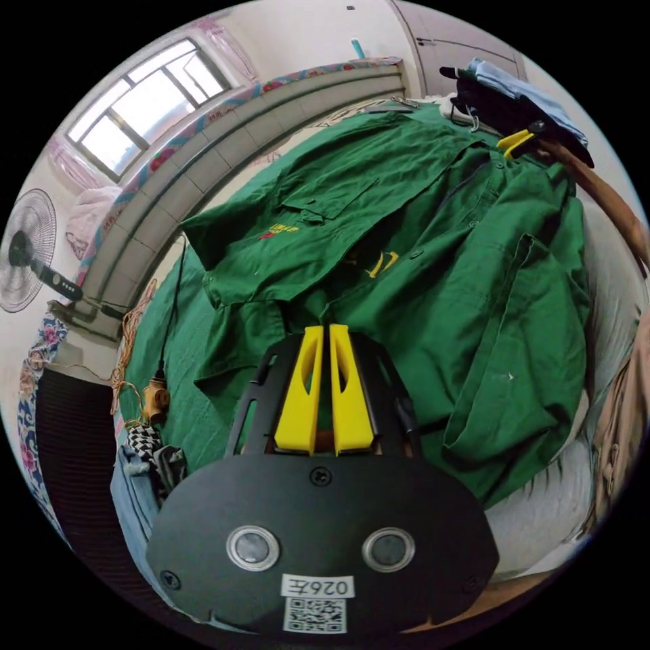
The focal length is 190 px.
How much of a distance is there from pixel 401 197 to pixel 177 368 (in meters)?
0.481

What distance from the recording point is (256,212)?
12.27 inches

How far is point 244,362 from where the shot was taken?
0.223 m

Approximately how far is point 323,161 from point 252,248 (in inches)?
10.53

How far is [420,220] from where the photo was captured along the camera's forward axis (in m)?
0.204

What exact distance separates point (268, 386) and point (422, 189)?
0.316 metres

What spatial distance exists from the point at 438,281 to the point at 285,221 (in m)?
0.267

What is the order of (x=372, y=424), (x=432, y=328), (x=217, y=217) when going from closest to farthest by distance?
(x=372, y=424)
(x=432, y=328)
(x=217, y=217)

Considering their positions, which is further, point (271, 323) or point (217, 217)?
point (217, 217)

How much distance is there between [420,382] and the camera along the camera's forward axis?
13.8cm

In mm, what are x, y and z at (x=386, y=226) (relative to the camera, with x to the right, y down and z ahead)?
(74, -132, 212)

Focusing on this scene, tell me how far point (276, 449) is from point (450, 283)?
188mm

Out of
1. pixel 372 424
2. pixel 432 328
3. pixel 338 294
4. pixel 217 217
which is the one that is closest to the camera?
pixel 372 424

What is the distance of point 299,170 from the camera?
317 mm

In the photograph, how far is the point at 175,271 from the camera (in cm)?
37.9

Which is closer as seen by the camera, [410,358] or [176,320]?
[410,358]

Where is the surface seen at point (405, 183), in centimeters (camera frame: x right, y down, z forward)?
(12.4, -23.6, 23.5)

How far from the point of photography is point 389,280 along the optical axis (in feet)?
0.573

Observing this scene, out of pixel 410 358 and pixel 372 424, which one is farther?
pixel 410 358

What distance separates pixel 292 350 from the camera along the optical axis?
9.9 cm

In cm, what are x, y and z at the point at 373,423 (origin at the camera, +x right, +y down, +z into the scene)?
(1.8, 3.5, 6.7)

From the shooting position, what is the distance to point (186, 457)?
0.755ft

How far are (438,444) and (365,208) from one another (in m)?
0.302
